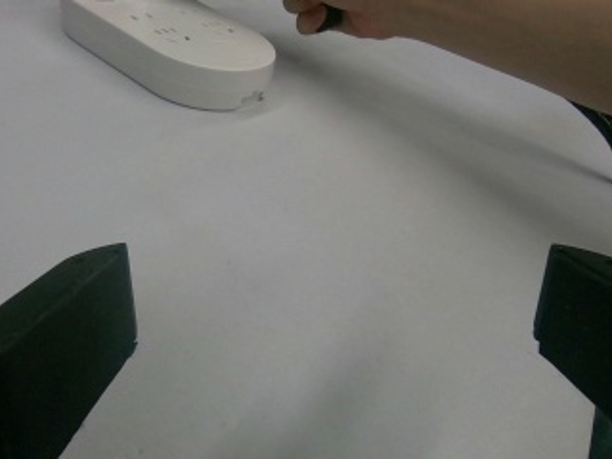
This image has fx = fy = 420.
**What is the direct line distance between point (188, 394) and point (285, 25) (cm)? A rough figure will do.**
39 cm

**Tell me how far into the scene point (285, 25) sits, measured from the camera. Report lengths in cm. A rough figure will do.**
43 cm

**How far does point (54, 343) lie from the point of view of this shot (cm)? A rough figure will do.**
6 cm

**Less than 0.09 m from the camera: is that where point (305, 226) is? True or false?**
False

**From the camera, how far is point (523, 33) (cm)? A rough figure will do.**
27 cm

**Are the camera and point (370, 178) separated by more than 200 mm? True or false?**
True

